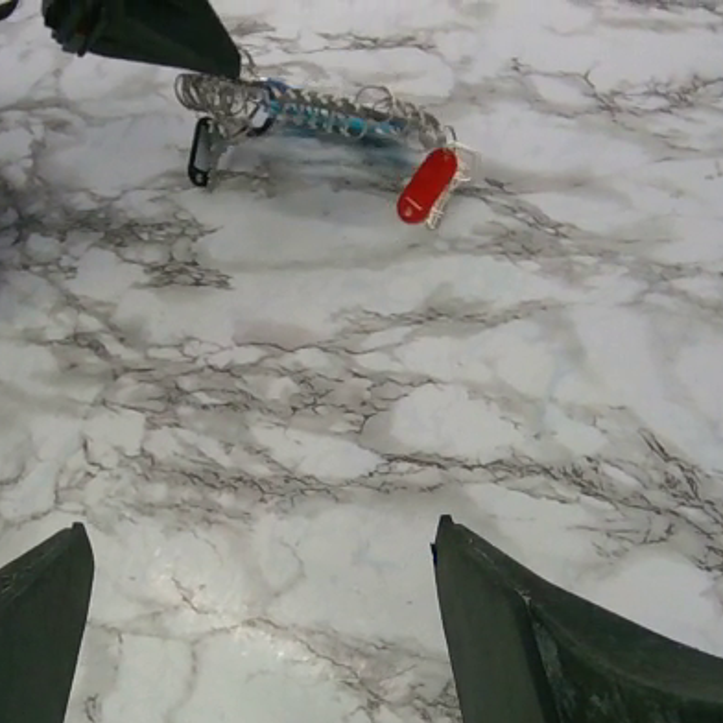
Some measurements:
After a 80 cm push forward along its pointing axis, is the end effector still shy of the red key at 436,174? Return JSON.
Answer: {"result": false}
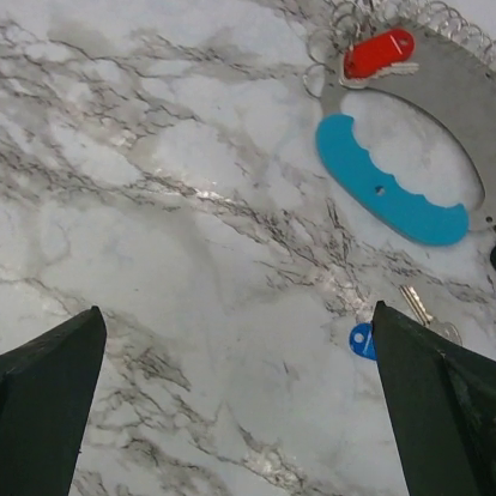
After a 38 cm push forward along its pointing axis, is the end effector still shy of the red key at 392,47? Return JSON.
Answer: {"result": false}
